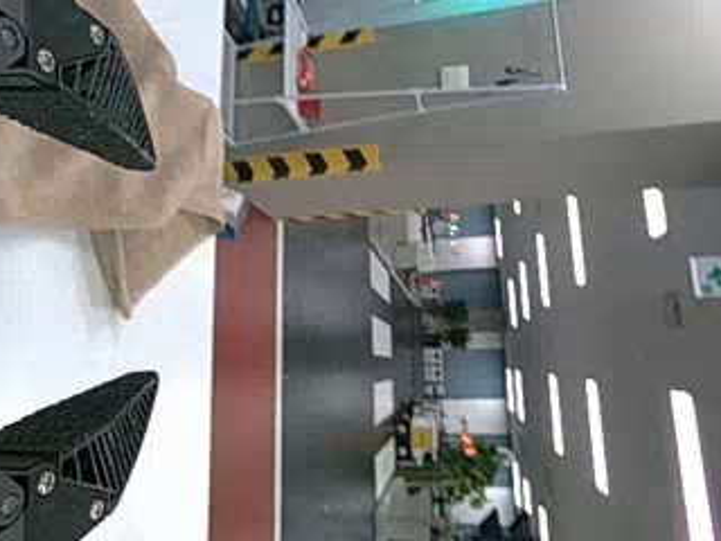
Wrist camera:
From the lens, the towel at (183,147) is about 0.5 m away.
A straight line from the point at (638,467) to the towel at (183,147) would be 5.3 m long.
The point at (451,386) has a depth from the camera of 14.6 m.
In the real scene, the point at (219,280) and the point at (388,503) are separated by 5.6 m, point to point.
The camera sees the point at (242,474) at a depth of 2.5 m.
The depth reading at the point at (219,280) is 2.4 m.
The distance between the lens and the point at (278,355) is 3.2 m.
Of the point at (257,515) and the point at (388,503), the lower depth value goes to the point at (257,515).
